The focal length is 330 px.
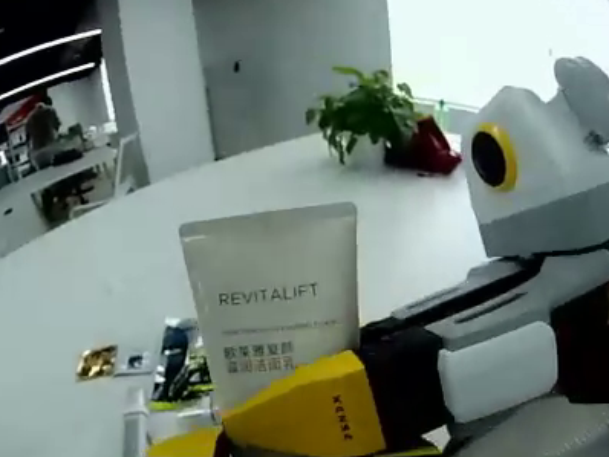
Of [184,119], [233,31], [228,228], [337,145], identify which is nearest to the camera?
[228,228]

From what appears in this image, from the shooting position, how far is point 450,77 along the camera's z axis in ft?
6.837

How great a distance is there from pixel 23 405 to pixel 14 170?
168.02 inches

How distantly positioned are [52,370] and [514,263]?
564 millimetres

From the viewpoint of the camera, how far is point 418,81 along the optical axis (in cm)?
227.2

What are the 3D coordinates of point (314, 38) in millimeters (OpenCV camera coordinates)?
(125, -1761, 2631)

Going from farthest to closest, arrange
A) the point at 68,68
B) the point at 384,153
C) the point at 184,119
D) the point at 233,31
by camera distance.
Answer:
the point at 68,68
the point at 233,31
the point at 184,119
the point at 384,153

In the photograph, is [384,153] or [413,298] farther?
[384,153]

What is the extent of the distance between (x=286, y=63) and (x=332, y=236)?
327.7 centimetres

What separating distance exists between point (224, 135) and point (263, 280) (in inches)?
161.37

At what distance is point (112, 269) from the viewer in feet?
1.983

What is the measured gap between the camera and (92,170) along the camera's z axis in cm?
287.1

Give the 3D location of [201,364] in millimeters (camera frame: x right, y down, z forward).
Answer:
(-131, 170, 370)

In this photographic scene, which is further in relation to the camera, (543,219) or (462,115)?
(462,115)

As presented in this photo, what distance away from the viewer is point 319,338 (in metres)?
0.089

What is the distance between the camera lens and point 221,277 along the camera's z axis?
0.290 ft

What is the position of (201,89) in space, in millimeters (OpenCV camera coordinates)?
(-954, -1383, 2840)

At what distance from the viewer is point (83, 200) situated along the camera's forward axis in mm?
2734

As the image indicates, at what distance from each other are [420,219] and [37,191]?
2.466 meters

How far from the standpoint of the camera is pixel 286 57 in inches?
113.61

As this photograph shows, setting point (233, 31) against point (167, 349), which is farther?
point (233, 31)

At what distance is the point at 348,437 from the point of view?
0.072 m

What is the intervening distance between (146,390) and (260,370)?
1.133 ft
